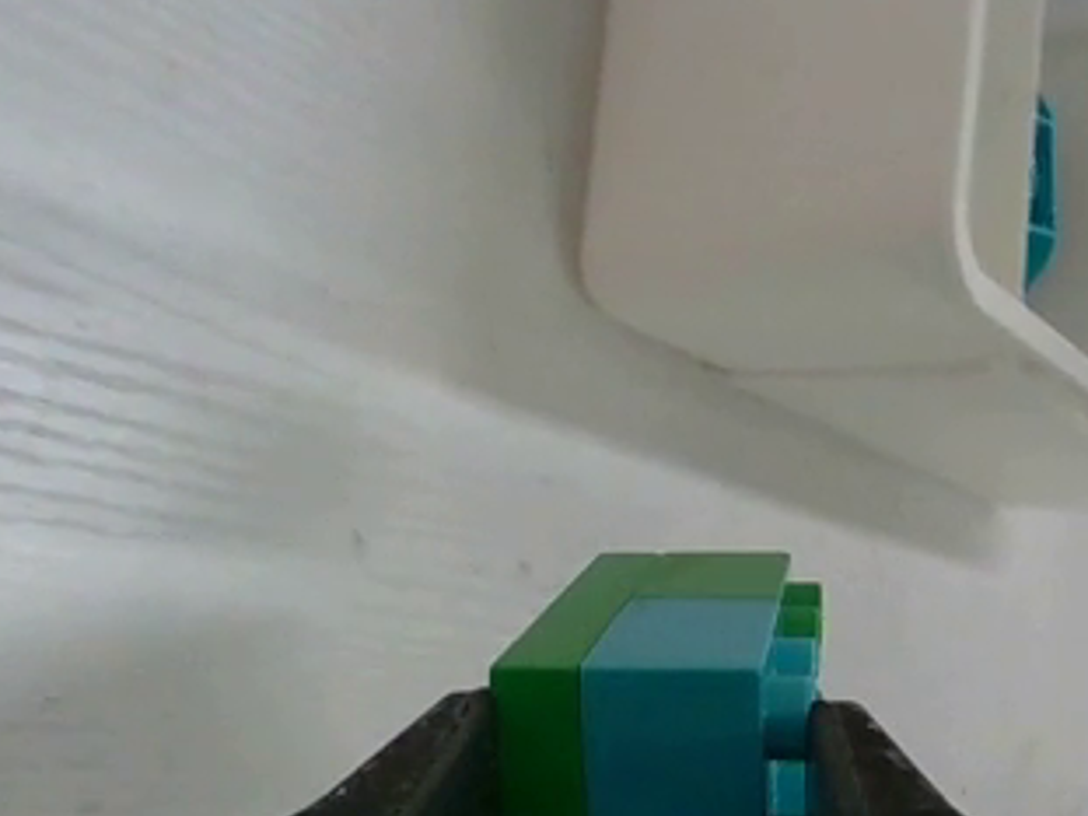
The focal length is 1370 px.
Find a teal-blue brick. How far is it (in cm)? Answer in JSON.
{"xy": [669, 681], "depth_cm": 13.9}
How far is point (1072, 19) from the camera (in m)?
0.39
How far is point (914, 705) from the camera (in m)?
0.42
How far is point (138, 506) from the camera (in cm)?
20.6
